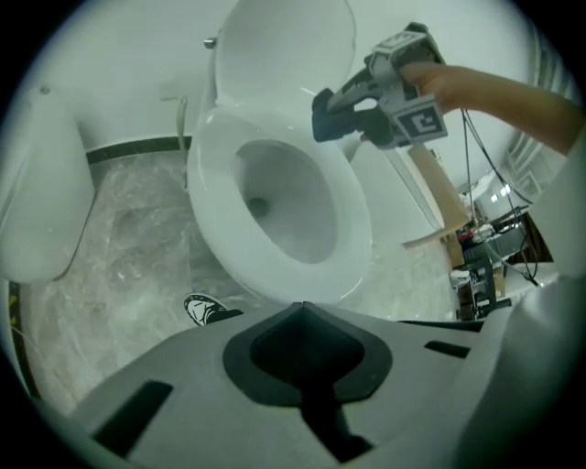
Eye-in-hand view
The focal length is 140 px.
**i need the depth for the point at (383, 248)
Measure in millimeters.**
958 mm

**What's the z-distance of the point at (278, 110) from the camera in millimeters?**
299 mm

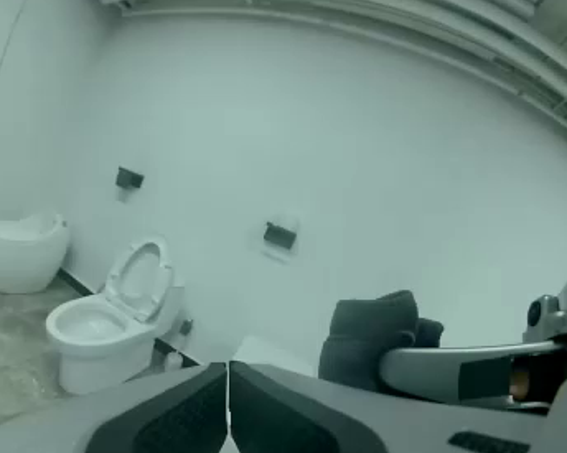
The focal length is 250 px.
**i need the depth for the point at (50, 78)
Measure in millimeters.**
1369 mm

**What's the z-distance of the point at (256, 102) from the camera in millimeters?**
1534 mm

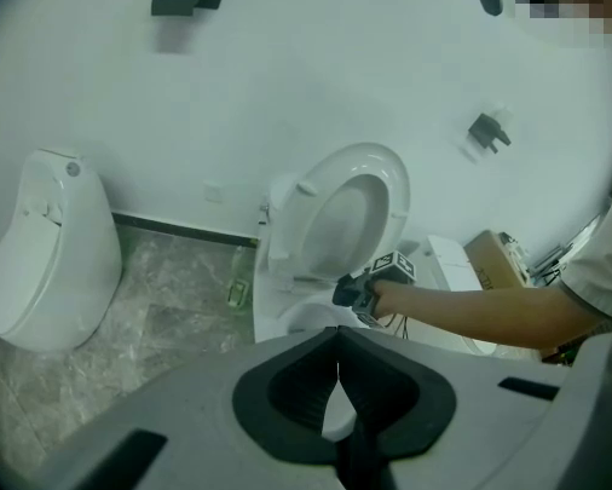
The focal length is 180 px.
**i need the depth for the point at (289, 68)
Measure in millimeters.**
403 mm

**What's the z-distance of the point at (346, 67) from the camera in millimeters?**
394 mm

